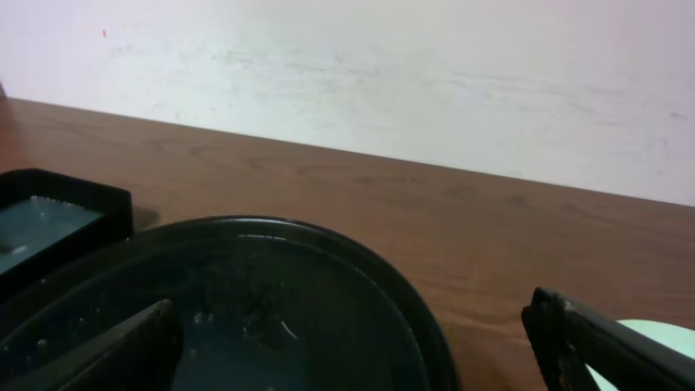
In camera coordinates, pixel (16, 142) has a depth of 59.9 cm.
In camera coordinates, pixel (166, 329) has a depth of 9.3 cm.
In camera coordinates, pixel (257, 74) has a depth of 62.4 cm.
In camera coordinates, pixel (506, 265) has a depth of 39.7 cm.
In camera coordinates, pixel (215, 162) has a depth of 58.2 cm.
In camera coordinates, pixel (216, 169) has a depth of 55.8 cm.
